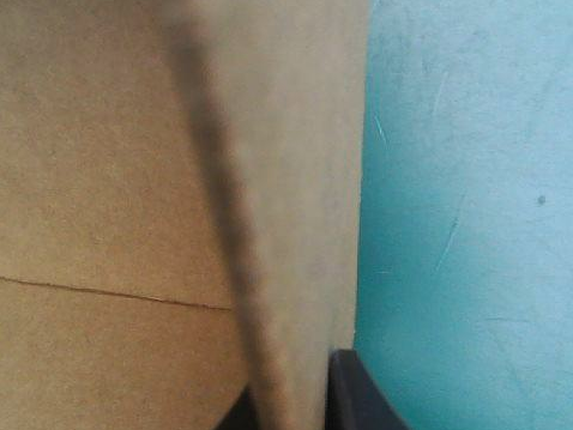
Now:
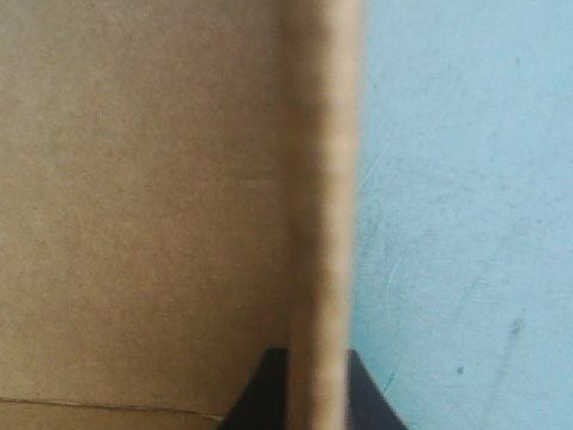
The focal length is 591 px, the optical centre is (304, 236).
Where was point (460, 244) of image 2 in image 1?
[522, 42]
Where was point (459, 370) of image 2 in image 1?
[540, 200]
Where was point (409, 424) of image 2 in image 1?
[485, 274]
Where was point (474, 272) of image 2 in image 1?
[544, 74]
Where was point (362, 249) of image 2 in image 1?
[396, 75]
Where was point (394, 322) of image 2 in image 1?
[450, 157]
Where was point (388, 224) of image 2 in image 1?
[424, 36]
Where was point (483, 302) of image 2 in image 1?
[561, 110]
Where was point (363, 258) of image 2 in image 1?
[399, 85]
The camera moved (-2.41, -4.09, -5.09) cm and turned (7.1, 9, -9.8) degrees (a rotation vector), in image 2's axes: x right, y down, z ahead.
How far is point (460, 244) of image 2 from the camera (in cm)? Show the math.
In image 1: (522, 42)
Lens distortion: small
With the camera's turn undone = (522, 42) rotated by (-7.1, -9, 9.8) degrees = (439, 156)
Disparity in y = 156 - 244 = -88 px
Pixels from centre = 156 - 236 = -80 px
Depth = (focal length * move down - pixels from centre * move ahead) / disparity = (591 * (-4.09) - (-80) * (-5.09)) / (-88) = (-2417.19 - 407.2) / (-88) = -2824.39 / (-88) = 32.1 cm
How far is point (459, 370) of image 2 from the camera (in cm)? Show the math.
In image 1: (540, 200)
Lens distortion: small
With the camera's turn undone = (540, 200) rotated by (-7.1, -9, 9.8) degrees = (435, 304)
Disparity in y = 304 - 370 = -66 px
Pixels from centre = 304 - 236 = 68 px
Depth = (focal length * move down - pixels from centre * move ahead) / disparity = (591 * (-4.09) - 68 * (-5.09)) / (-66) = (-2417.19 - (-346.12)) / (-66) = -2071.07 / (-66) = 31.4 cm
